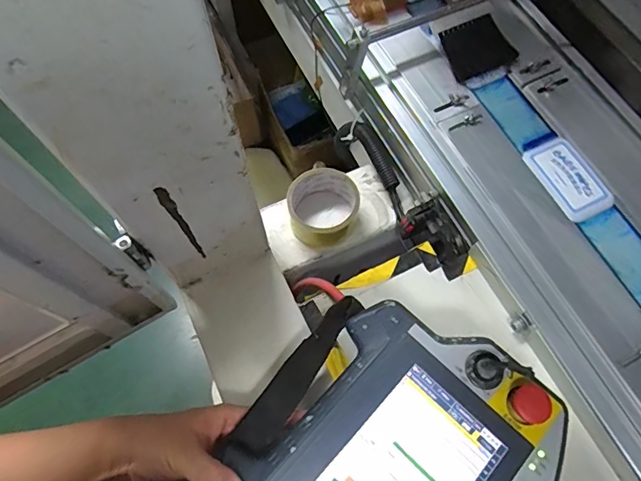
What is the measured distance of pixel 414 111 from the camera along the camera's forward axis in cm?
54.3

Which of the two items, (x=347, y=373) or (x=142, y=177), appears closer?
(x=142, y=177)

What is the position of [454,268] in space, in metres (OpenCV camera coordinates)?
(0.146, 0.030, 0.504)

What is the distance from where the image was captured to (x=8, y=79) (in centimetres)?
19.2

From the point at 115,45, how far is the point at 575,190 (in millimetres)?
466

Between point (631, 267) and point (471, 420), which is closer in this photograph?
point (471, 420)

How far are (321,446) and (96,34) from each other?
29.8cm

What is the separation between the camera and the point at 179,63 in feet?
0.73

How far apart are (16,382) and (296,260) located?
12.03 inches

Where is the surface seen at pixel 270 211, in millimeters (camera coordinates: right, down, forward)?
(-65, -37, 595)

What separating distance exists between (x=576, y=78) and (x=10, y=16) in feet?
1.90

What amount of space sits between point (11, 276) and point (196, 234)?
12.9cm

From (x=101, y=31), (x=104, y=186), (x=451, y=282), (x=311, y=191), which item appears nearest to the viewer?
(x=101, y=31)

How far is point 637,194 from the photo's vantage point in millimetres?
494

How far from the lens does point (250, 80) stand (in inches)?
58.13

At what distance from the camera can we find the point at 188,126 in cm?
26.4

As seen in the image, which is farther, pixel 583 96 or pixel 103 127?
pixel 583 96

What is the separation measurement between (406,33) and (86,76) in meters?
0.45

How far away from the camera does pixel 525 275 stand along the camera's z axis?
0.47m

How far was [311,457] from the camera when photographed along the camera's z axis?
340 mm

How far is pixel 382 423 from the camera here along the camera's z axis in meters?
0.35

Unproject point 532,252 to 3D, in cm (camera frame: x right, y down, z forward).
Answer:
(21.6, 1.2, 47.1)

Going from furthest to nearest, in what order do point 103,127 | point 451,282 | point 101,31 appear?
point 451,282
point 103,127
point 101,31
